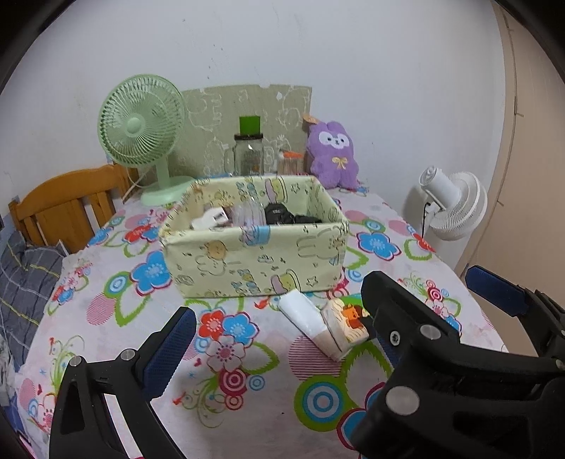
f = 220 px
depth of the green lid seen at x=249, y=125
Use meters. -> 0.450 meters
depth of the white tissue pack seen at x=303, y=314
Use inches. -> 8.7 inches
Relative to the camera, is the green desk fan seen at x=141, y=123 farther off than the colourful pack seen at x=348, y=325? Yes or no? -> yes
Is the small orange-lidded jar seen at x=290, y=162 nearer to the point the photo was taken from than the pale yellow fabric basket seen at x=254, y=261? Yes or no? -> no
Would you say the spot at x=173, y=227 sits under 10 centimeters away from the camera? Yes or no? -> no
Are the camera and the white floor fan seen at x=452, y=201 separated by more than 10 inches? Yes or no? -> yes
